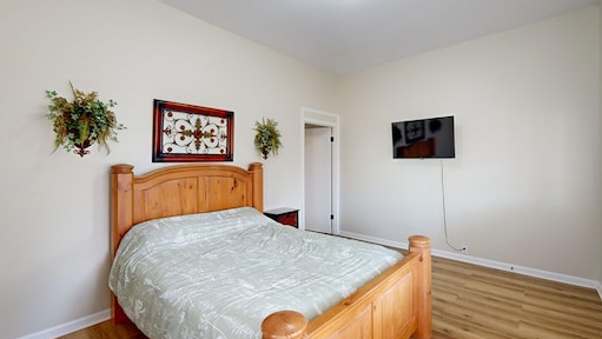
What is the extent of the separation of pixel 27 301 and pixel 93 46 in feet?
6.59

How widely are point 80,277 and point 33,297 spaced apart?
278 millimetres

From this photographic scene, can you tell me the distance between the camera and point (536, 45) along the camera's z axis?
298 centimetres

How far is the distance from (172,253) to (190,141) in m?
1.30

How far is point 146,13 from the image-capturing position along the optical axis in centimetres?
286

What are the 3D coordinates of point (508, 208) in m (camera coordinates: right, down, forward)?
(2.47, 0.47, 3.14)

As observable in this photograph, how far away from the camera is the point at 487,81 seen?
3340 millimetres

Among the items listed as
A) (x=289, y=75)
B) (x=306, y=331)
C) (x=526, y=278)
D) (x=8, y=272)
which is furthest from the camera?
(x=289, y=75)

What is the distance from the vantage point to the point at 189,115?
3.08 metres

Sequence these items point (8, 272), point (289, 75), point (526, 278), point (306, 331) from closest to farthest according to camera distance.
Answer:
point (306, 331), point (8, 272), point (526, 278), point (289, 75)

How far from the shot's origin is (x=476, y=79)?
342cm

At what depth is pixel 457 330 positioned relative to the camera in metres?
2.04

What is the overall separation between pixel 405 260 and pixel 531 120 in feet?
8.06

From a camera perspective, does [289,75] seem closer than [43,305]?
No

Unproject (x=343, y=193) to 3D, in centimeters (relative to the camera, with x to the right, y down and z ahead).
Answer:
(77, 44, 494)

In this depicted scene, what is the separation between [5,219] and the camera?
214 cm

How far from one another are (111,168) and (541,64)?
4376mm

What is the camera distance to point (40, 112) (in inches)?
90.0

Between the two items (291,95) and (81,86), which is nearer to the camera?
(81,86)

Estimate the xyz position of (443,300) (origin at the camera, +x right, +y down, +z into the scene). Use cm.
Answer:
(136, 125, 251)

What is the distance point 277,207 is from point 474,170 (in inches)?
103

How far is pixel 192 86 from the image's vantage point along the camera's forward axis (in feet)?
10.3
